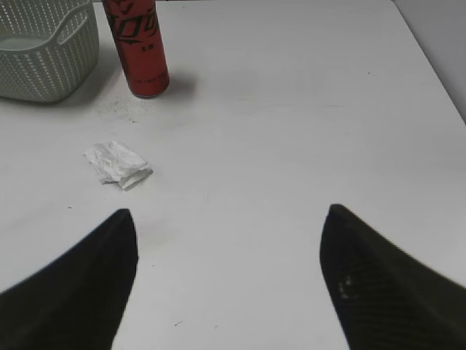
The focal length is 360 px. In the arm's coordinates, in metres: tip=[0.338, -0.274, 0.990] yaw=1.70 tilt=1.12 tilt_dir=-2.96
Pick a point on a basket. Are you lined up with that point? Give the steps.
Basket: at (44, 51)
Going straight down, the gripper lands: below the image
Gap right in the image: about -0.207 m
Gap up in the image: about 0.282 m
Image right, in the arm's axes = (cos(yaw), sin(yaw)) = (cos(1.70), sin(1.70)) = (-0.129, 0.992)
Image up, in the arm's axes = (-sin(yaw), cos(yaw)) = (-0.992, -0.129)
Move = gap right * image right + gap up * image up = -0.207 * (-0.129, 0.992) + 0.282 * (-0.992, -0.129) = (-0.253, -0.242) m
Target = tip + move = (0.338, -0.274) + (-0.253, -0.242) = (0.085, -0.516) m
Length of the move = sqrt((-0.253)^2 + (-0.242)^2) = 0.350 m
Lined up (within 0.02 m)? 0.350 >= 0.02, so no
